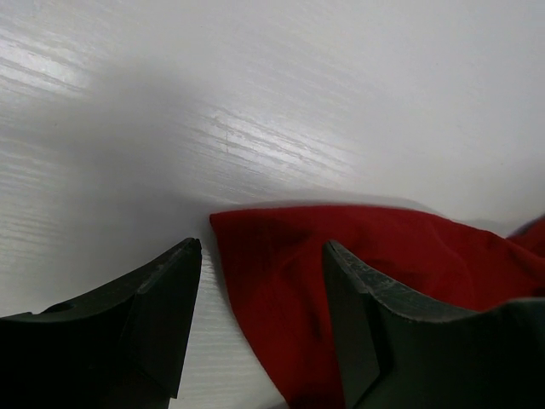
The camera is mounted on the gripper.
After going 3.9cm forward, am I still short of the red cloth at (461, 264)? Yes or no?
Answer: no
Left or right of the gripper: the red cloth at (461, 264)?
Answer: right
